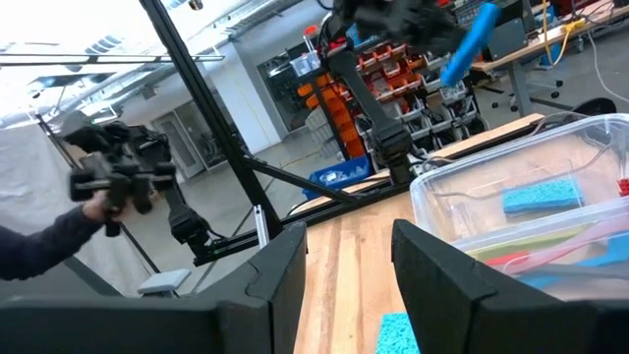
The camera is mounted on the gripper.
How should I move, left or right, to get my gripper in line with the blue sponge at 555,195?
right
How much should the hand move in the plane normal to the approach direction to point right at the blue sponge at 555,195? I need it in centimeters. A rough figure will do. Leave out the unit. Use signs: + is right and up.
(31, -11)
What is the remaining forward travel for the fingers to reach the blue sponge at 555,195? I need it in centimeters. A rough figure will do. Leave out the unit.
29
